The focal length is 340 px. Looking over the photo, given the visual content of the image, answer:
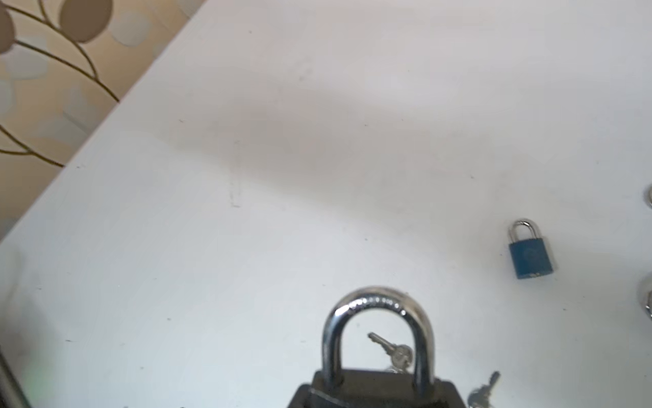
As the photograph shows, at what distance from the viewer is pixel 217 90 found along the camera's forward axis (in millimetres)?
512

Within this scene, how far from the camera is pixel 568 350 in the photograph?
20.4 centimetres

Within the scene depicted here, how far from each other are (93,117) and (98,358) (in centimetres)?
42.9

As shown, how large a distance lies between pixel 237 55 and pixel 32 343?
0.411 metres

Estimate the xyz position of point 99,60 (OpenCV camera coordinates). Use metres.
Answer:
(-0.369, -0.223, 0.636)

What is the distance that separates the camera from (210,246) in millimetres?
383

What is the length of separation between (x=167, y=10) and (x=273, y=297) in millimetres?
598

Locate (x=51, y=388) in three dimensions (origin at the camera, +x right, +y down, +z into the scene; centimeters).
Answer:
(-27.0, 17.3, 38.9)

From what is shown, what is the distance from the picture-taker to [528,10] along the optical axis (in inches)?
13.48

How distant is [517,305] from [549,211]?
7.5 cm

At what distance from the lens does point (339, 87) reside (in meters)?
0.410

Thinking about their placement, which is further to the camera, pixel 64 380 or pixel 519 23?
pixel 64 380

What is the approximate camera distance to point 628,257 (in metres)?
0.210

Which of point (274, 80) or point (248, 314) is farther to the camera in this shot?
point (274, 80)

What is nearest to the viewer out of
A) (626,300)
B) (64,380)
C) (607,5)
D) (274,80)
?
(626,300)

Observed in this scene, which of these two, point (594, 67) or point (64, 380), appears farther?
point (64, 380)

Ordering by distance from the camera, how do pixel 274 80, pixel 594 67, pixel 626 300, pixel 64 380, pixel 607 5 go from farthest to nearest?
1. pixel 274 80
2. pixel 64 380
3. pixel 607 5
4. pixel 594 67
5. pixel 626 300

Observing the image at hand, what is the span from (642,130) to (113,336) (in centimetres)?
52.0

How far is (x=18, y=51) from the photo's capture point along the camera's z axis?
567mm

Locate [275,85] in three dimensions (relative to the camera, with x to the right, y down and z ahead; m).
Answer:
(-0.061, -0.145, 0.462)

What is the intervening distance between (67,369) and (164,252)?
137mm

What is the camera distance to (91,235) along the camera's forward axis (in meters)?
0.477

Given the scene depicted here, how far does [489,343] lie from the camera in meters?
0.227
